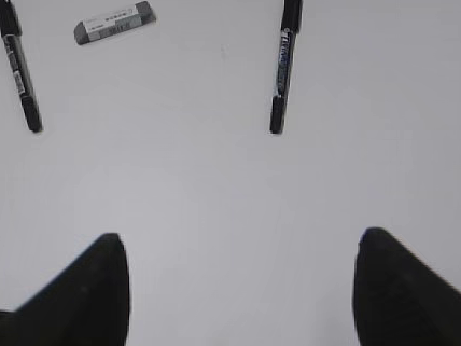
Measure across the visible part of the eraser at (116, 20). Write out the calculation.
True span ≈ 6.5 cm
Opposite edges: (74, 35), (152, 9)
Apparent span = √((152 - 74)² + (35 - 9)²) = 82 px
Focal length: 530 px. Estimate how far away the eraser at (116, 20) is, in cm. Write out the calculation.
Depth = focal length · true span / apparent span = 530 · 6.5 / 82 = 42.0 cm
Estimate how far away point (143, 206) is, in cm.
35.9
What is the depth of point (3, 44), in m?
0.42
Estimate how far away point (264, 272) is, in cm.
33.7
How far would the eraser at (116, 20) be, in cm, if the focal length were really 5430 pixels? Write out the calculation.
Depth = focal length · true span / apparent span = 5430 · 6.5 / 82 = 430.4 cm
